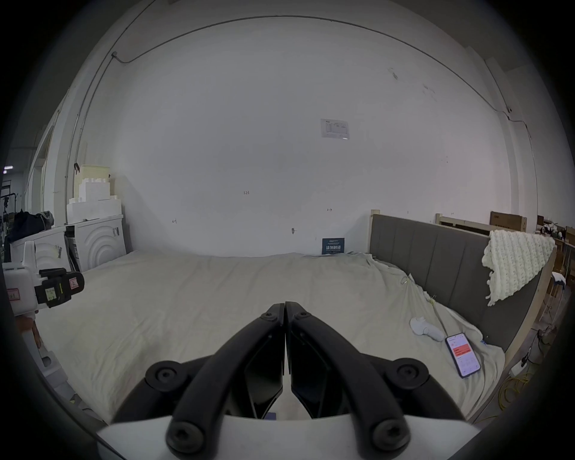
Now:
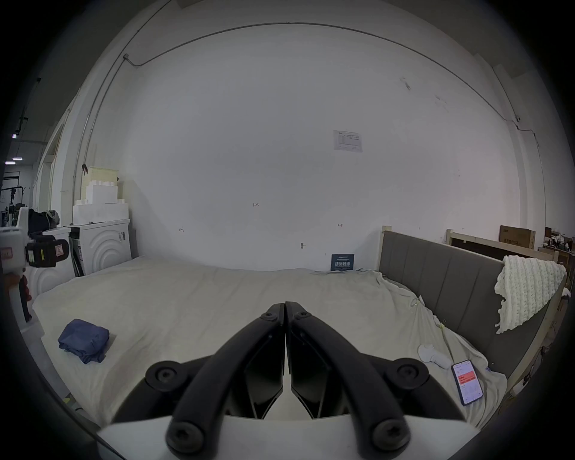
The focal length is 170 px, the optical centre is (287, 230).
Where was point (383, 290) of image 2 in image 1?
[373, 270]
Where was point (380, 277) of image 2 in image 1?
[370, 259]
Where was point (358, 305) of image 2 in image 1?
[349, 284]
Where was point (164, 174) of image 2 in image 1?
[156, 167]
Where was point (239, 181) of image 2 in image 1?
[229, 170]
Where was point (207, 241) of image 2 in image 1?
[200, 231]
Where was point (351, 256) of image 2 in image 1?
[342, 240]
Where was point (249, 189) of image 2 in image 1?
[239, 178]
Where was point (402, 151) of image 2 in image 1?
[389, 138]
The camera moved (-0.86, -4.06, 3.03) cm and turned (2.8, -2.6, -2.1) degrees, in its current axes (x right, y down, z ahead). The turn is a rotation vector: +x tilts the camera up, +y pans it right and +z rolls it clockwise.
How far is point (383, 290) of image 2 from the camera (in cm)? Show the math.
Same point in image 1: (373, 270)
Lens distortion: too large to triangulate
Estimated depth ≈ 77.9 cm
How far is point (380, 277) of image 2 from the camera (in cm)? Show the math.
Same point in image 1: (370, 259)
Lens distortion: too large to triangulate
Estimated depth ≈ 91.4 cm
